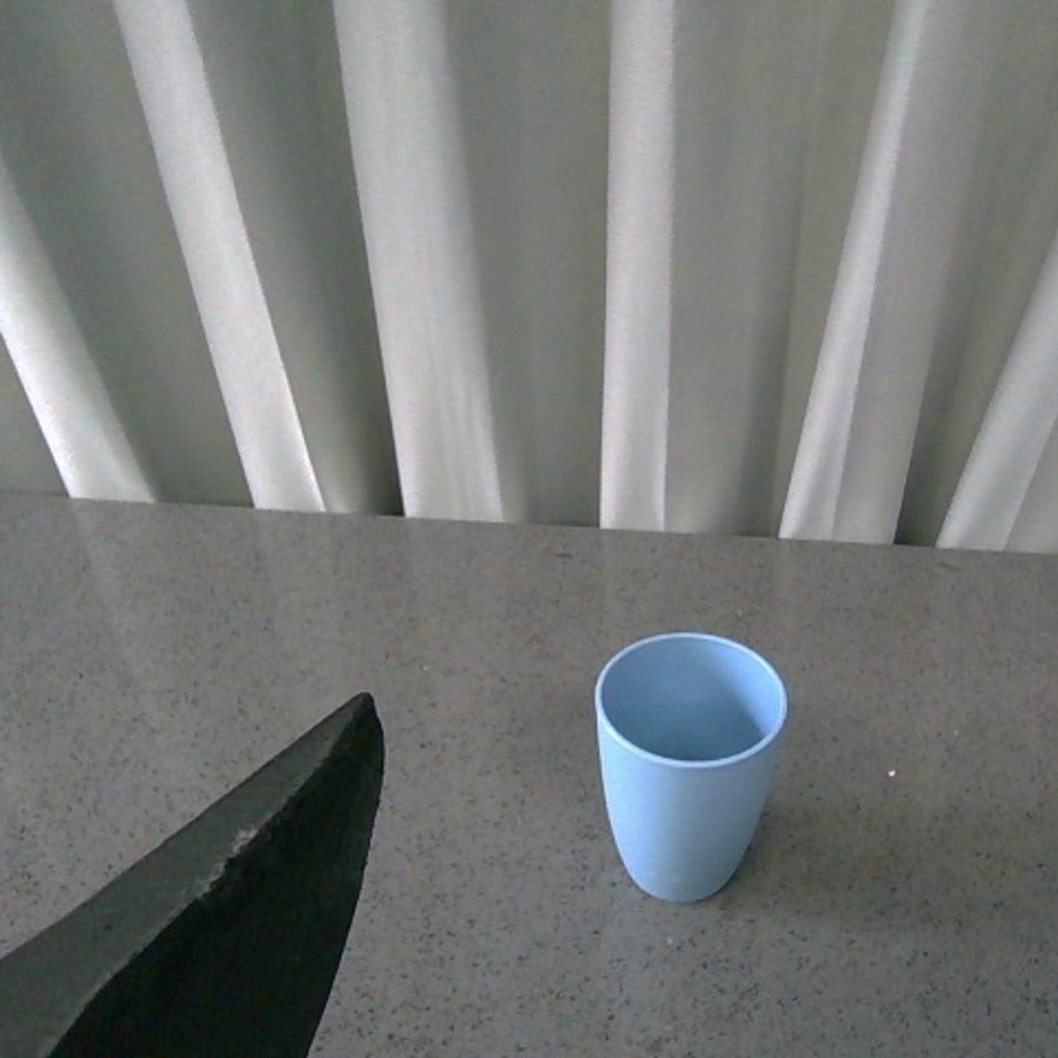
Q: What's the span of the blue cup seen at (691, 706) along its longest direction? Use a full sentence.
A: Lengthwise, the blue cup seen at (691, 706) comes in at around 0.118 metres.
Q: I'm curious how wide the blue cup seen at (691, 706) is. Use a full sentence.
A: To fit around the blue cup seen at (691, 706), the fingers should spread 0.069 metres.
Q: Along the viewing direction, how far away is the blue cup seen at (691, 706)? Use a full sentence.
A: In camera coordinates, the blue cup seen at (691, 706) has a depth of 0.409 metres.
